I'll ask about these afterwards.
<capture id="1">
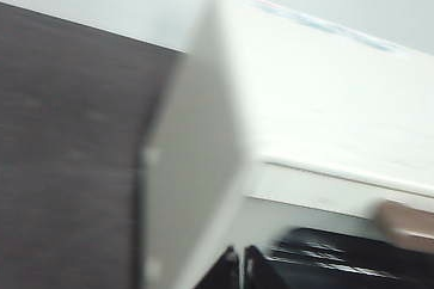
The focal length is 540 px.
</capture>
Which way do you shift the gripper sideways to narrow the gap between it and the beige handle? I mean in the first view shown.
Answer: Right.
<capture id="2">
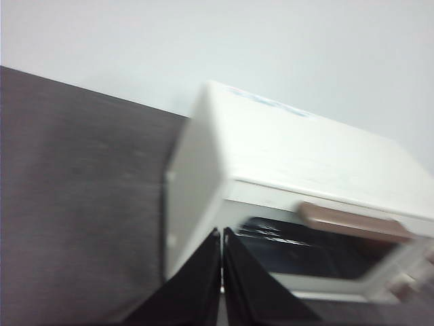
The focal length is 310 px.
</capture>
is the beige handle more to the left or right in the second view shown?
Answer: Right.
